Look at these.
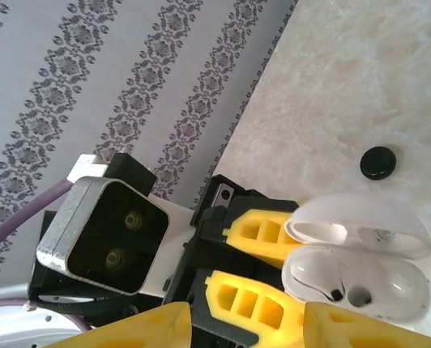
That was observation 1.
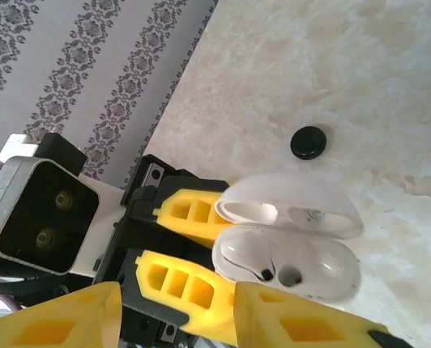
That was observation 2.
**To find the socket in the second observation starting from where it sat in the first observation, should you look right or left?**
left

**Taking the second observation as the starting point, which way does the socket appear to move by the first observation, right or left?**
right

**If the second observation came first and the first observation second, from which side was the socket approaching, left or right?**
left

